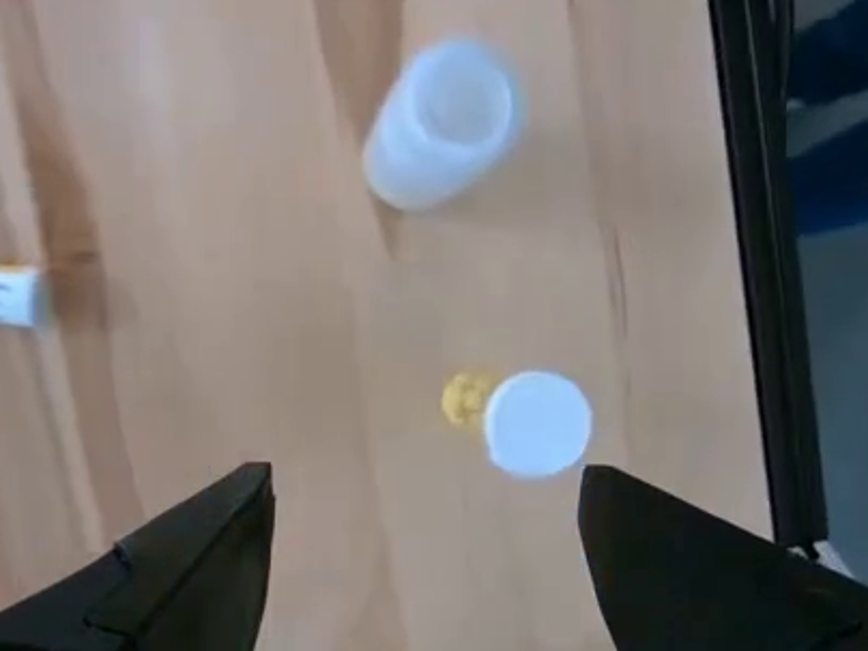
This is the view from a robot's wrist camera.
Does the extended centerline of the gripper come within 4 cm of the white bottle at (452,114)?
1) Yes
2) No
2) No
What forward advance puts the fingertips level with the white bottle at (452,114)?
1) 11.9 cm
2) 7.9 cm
2) 7.9 cm
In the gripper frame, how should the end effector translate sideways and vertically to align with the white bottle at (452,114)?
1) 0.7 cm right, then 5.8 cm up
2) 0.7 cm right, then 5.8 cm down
1) 0.7 cm right, then 5.8 cm up
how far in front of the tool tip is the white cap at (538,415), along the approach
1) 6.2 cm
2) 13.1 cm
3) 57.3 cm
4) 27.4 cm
1) 6.2 cm
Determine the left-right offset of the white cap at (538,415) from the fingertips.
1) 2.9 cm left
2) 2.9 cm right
2) 2.9 cm right
